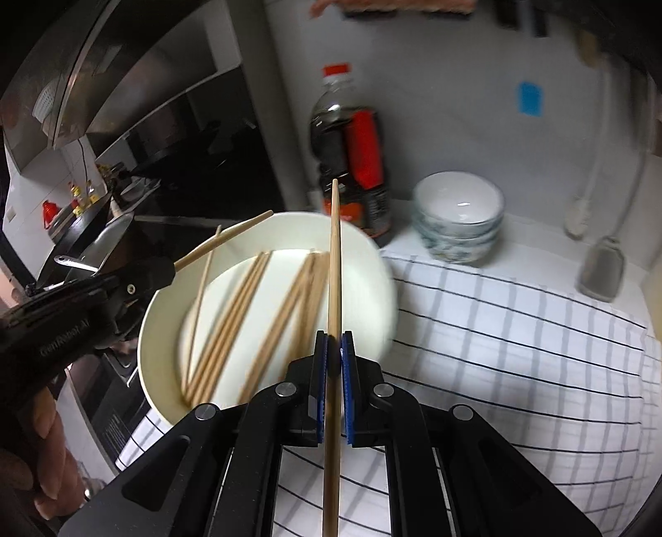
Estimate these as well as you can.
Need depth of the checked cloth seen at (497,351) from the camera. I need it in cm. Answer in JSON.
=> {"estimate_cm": 23.4}
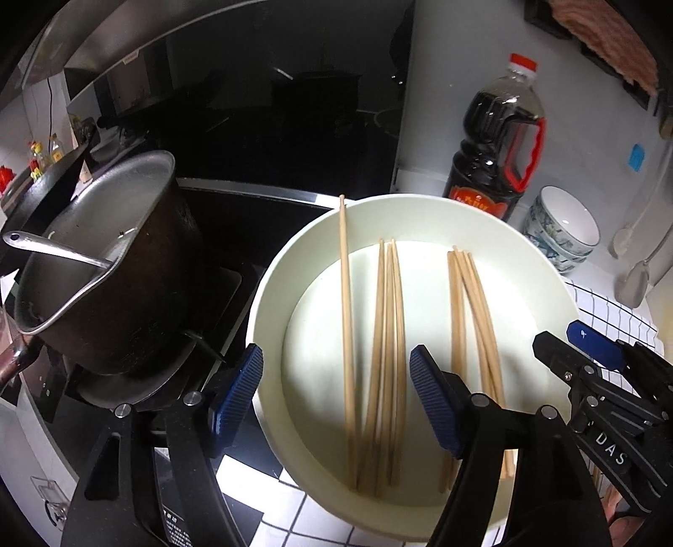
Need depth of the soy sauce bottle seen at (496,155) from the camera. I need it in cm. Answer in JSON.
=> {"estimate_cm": 21.3}
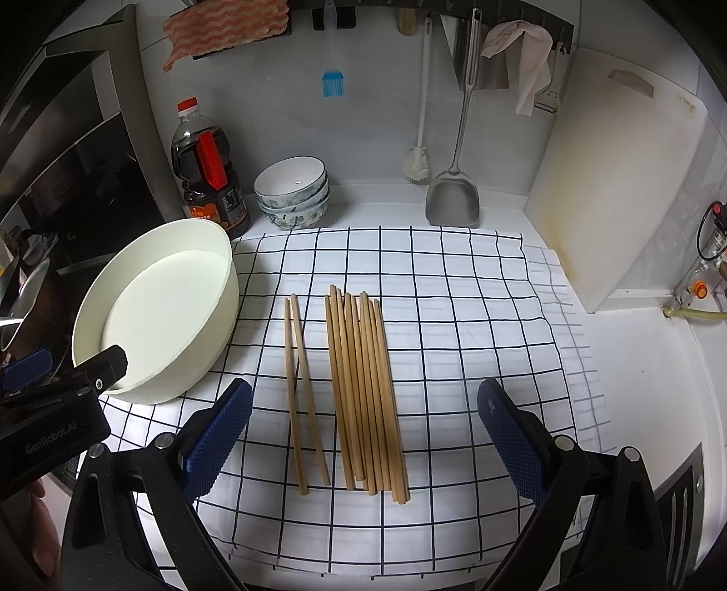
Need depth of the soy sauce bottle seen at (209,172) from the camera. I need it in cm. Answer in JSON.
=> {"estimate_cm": 33.5}
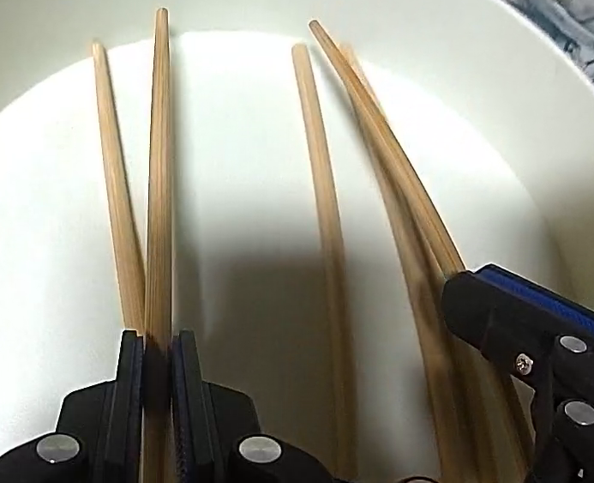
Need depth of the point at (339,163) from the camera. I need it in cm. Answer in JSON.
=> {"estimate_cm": 19.6}
